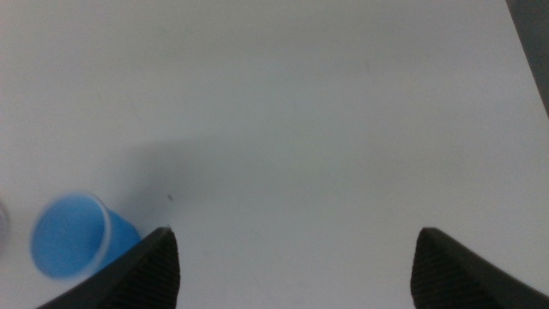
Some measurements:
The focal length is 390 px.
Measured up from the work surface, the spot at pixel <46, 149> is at 0 millimeters.
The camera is 350 millimeters above the work surface.
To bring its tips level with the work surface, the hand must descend 228 millimeters.
